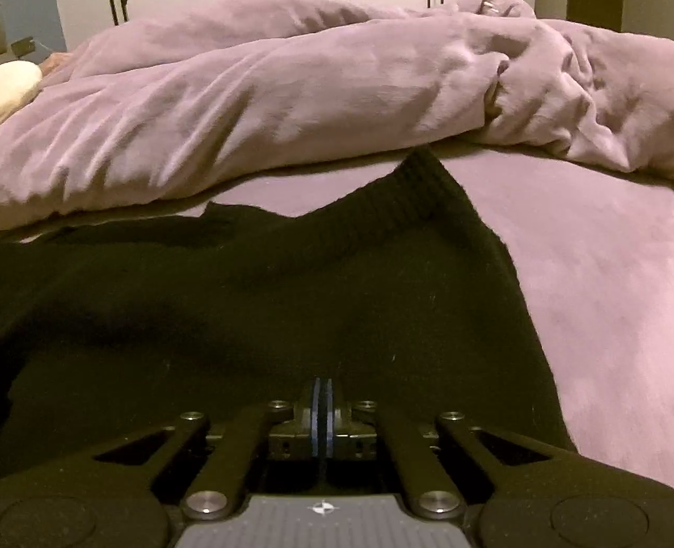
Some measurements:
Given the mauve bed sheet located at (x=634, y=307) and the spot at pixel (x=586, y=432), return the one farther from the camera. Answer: The mauve bed sheet located at (x=634, y=307).
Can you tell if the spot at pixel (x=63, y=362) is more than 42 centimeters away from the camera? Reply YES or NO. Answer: NO.
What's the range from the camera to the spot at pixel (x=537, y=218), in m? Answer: 0.303 meters.
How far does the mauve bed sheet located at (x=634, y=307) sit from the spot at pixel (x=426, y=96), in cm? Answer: 26.9 centimeters.
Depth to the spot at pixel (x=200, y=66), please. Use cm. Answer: 37.1 centimeters.
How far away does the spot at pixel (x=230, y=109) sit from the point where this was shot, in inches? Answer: 13.8 inches.
